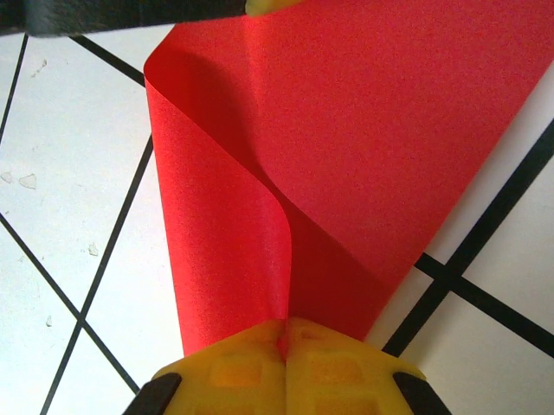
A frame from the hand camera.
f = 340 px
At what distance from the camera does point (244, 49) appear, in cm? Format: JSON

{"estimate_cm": 9.8}

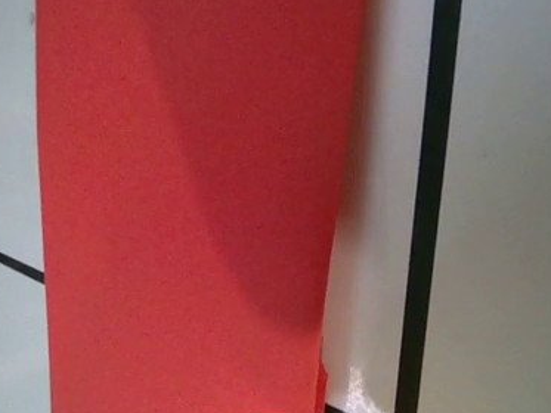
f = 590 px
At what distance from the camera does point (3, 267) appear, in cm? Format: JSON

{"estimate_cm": 18.3}

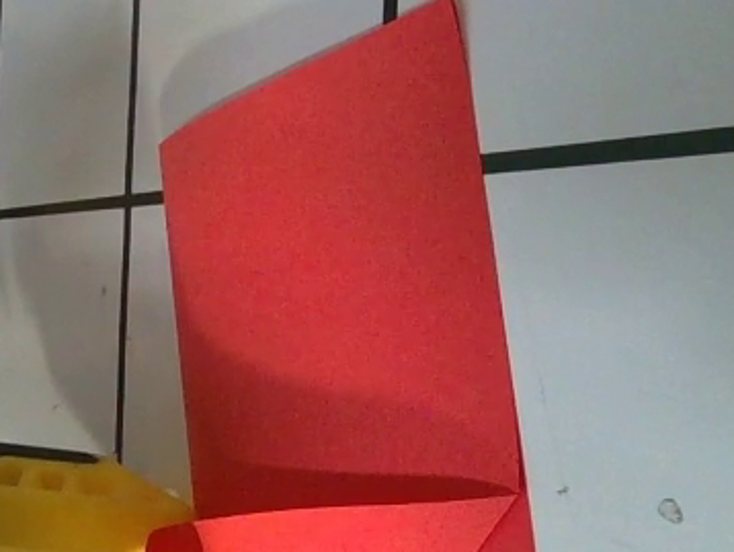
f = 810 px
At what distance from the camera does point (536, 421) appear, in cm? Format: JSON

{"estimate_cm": 15.1}

